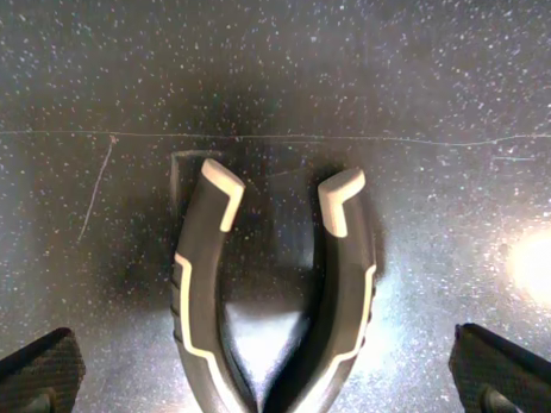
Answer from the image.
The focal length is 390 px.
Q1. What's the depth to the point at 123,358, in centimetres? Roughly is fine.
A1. Looks like 12 cm.

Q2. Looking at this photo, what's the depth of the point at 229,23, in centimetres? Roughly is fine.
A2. 10 cm from the camera.

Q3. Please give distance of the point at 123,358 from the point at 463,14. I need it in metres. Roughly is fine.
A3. 0.14 m

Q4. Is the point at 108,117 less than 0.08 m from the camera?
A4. No.

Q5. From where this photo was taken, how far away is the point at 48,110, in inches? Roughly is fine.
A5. Depth: 4 in.

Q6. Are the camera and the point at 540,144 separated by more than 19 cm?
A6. No.

